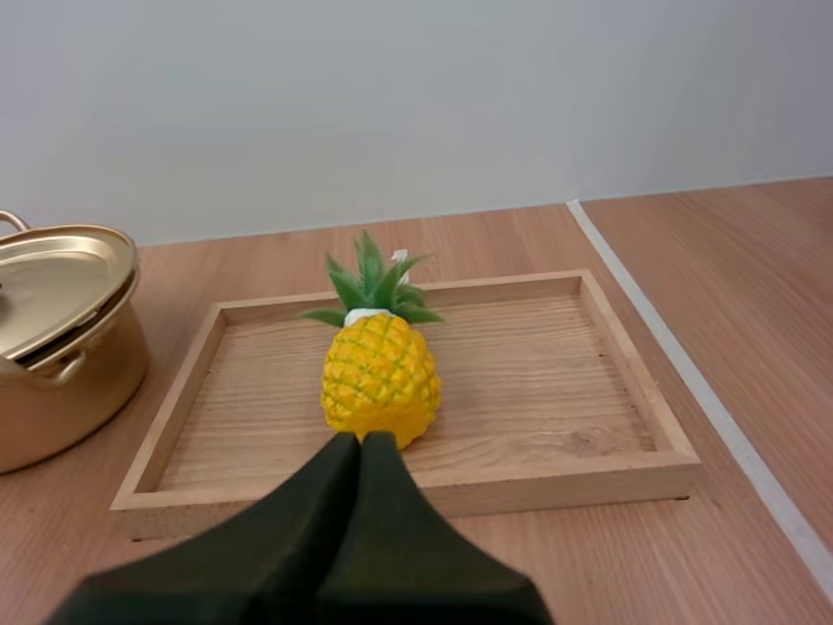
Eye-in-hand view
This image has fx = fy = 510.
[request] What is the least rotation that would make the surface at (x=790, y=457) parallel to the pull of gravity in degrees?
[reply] 90°
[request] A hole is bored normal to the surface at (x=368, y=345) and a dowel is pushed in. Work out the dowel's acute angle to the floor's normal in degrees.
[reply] 7°
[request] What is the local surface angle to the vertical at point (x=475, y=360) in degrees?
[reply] 90°
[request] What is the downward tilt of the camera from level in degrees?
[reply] 36°
